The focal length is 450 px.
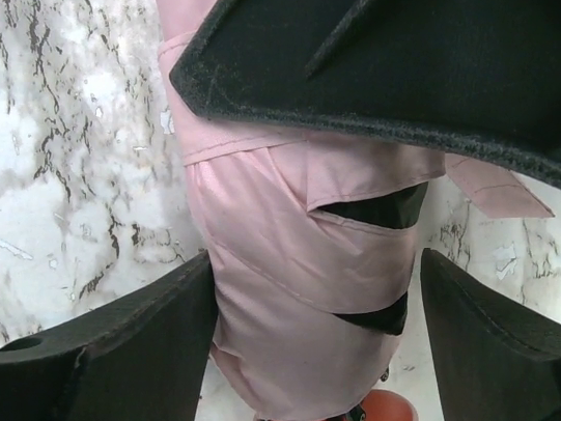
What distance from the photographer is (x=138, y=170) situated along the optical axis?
0.496 feet

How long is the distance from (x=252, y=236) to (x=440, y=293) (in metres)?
0.051

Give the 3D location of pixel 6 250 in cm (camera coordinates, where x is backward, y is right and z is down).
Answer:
(-14.9, -8.3, 1.2)

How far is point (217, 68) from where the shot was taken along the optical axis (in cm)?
10.0

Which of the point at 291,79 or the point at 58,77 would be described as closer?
the point at 291,79

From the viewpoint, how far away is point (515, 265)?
0.176 m

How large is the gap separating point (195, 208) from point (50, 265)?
61 millimetres

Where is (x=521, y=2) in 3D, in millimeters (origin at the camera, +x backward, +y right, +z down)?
(-63, 36, -31)

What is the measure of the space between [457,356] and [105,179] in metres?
0.117

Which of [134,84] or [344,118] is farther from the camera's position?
[134,84]

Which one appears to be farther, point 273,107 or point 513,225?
point 513,225

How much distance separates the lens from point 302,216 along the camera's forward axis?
0.106 m

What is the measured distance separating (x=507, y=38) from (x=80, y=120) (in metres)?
0.126

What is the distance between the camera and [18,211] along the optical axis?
0.148 m

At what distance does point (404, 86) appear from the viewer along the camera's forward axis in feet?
0.255

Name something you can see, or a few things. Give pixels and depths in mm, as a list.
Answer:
- pink umbrella (260, 208): 110 mm

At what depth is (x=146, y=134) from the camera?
150mm

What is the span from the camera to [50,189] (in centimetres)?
14.8
